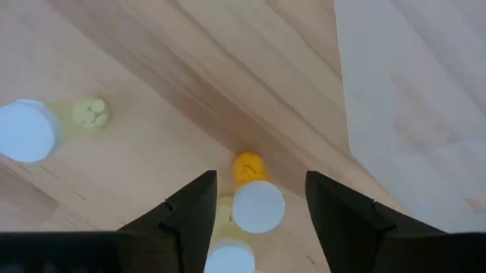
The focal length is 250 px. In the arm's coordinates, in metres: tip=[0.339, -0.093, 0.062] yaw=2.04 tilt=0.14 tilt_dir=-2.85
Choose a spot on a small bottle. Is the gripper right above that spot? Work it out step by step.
Small bottle: pixel (258, 206)
Going straight down, the gripper lands at: (253, 140)
Gap right in the image ≈ -0.002 m
Gap up in the image ≈ -0.017 m
Image right, in the arm's axes = (cos(yaw), sin(yaw)) = (cos(2.04), sin(2.04)) = (-0.452, 0.892)
Image up, in the arm's axes = (-sin(yaw), cos(yaw)) = (-0.892, -0.452)
Move = gap right * image right + gap up * image up = -0.002 * (-0.452, 0.892) + (-0.017) * (-0.892, -0.452) = (0.016, 0.006) m
New position = tip + move = (0.339, -0.093) + (0.016, 0.006) = (0.355, -0.087) m
Length of the move = sqrt(0.016^2 + 0.006^2) = 0.017 m
Lined up (within 0.02 m)? 0.017 < 0.02, so yes
